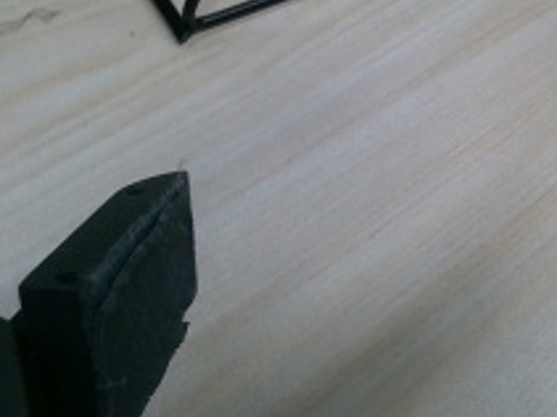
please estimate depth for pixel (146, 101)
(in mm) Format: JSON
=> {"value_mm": 151}
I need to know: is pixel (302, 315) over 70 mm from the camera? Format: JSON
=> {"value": true}
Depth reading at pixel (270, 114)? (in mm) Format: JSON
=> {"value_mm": 152}
